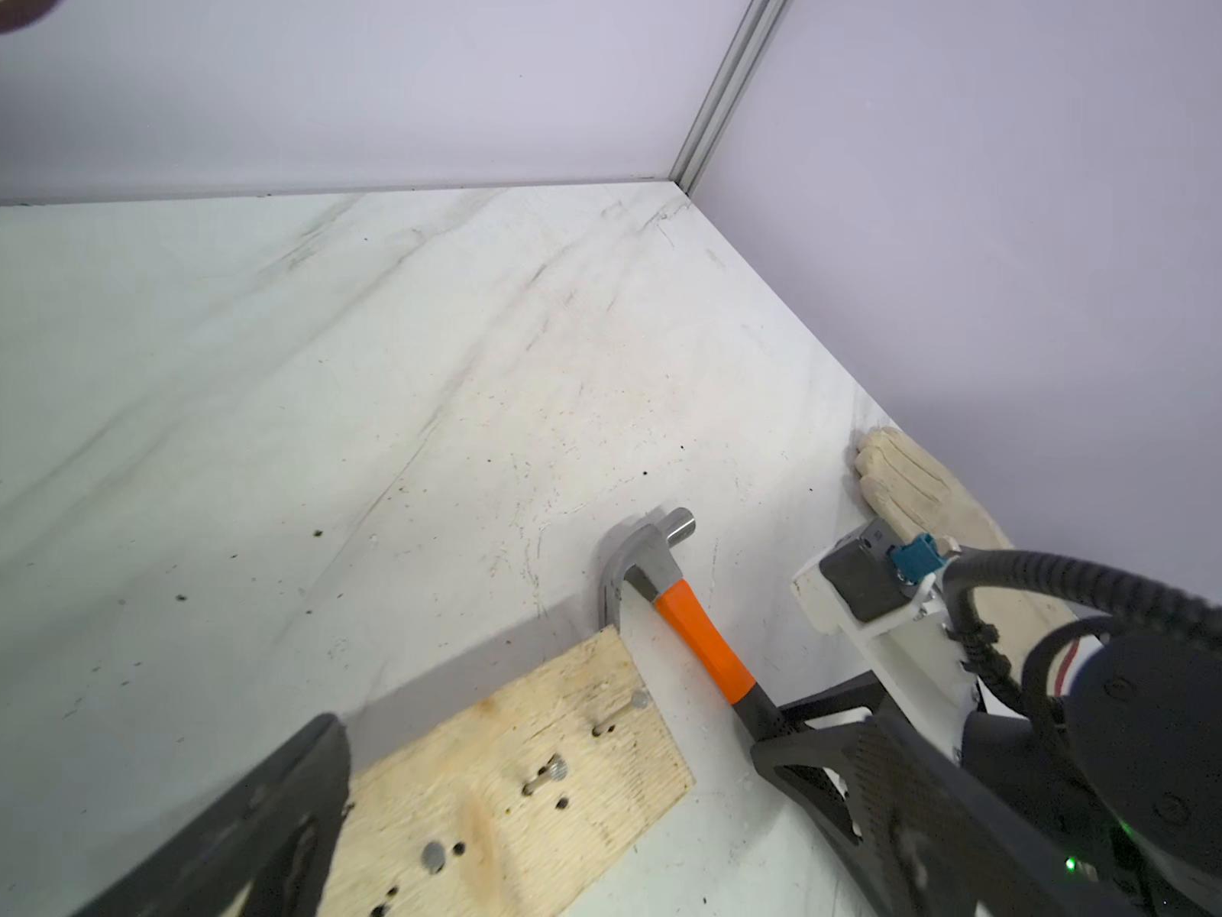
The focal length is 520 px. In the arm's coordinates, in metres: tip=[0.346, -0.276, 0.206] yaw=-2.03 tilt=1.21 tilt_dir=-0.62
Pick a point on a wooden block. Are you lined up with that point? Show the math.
Wooden block: at (443, 794)
Going straight down, the gripper lands at: (463, 838)
Gap right in the picture ≈ -0.010 m
Gap up in the picture ≈ 0.014 m
Picture right, in the arm's axes = (cos(yaw), sin(yaw)) = (cos(-2.03), sin(-2.03)) = (-0.443, -0.896)
Picture up, in the arm's axes = (-sin(yaw), cos(yaw)) = (0.896, -0.443)
Move = gap right * picture right + gap up * picture up = -0.010 * (-0.443, -0.896) + 0.014 * (0.896, -0.443) = (0.017, 0.003) m
Target = tip + move = (0.346, -0.276) + (0.017, 0.003) = (0.363, -0.273) m
Length of the move = sqrt(0.017^2 + 0.003^2) = 0.017 m
Lined up (within 0.02 m)? 0.017 < 0.02, so yes
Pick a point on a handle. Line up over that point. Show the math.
Handle: at (677, 603)
Going straight down, the gripper lands at: (463, 838)
Gap right in the picture ≈ 0.115 m
Gap up in the picture ≈ 0.119 m
Picture right, in the arm's axes = (cos(yaw), sin(yaw)) = (cos(-2.03), sin(-2.03)) = (-0.443, -0.896)
Picture up, in the arm's axes = (-sin(yaw), cos(yaw)) = (0.896, -0.443)
Move = gap right * picture right + gap up * picture up = 0.115 * (-0.443, -0.896) + 0.119 * (0.896, -0.443) = (0.056, -0.156) m
Target = tip + move = (0.346, -0.276) + (0.056, -0.156) = (0.402, -0.432) m
Length of the move = sqrt(0.056^2 + (-0.156)^2) = 0.166 m
Already lined up (within 0.02 m)? 0.166 >= 0.02, so no
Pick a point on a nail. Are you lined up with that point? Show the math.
Nail: at (641, 695)
Going straight down, the gripper lands at: (463, 838)
Gap right in the picture ≈ 0.079 m
Gap up in the picture ≈ 0.058 m
Picture right, in the arm's axes = (cos(yaw), sin(yaw)) = (cos(-2.03), sin(-2.03)) = (-0.443, -0.896)
Picture up, in the arm's axes = (-sin(yaw), cos(yaw)) = (0.896, -0.443)
Move = gap right * picture right + gap up * picture up = 0.079 * (-0.443, -0.896) + 0.058 * (0.896, -0.443) = (0.017, -0.096) m
Target = tip + move = (0.346, -0.276) + (0.017, -0.096) = (0.363, -0.372) m
Length of the move = sqrt(0.017^2 + (-0.096)^2) = 0.097 m
Lined up (within 0.02 m)? 0.097 >= 0.02, so no
